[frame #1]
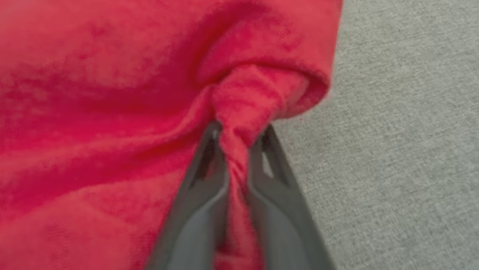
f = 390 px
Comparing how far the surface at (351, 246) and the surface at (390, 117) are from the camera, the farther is the surface at (390, 117).
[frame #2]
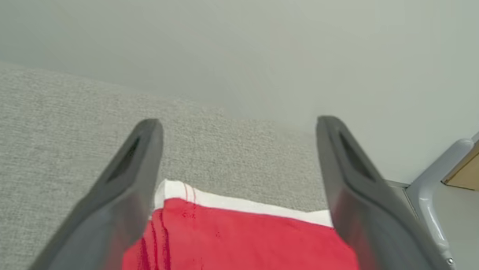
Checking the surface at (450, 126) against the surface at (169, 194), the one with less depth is the surface at (169, 194).
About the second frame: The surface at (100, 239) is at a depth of 7.4 centimetres.
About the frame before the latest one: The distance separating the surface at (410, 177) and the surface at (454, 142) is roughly 2.8 centimetres.
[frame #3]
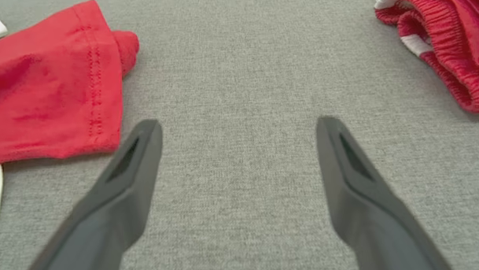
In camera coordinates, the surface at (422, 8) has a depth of 23.2 centimetres.
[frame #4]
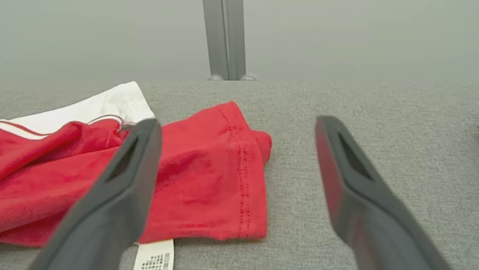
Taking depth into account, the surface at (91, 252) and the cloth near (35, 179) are 25.4 centimetres apart.
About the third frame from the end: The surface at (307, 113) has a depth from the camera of 72.7 centimetres.
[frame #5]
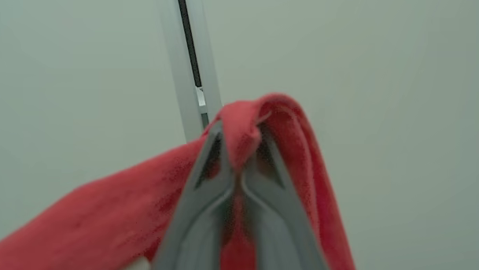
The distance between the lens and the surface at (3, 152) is 79.7 centimetres.
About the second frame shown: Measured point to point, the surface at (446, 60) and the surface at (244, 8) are 38.1 centimetres apart.
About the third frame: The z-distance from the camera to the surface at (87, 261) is 6.8 centimetres.
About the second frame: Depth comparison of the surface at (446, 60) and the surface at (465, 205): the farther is the surface at (465, 205).
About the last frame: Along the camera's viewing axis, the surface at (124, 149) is 76.1 centimetres out.
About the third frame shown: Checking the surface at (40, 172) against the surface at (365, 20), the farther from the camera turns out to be the surface at (365, 20).
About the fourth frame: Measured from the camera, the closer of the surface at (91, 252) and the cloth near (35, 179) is the surface at (91, 252).
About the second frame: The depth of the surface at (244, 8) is 55.2 centimetres.
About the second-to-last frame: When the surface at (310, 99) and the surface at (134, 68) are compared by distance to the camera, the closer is the surface at (310, 99).
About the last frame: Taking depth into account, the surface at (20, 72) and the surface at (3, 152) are 17.6 centimetres apart.
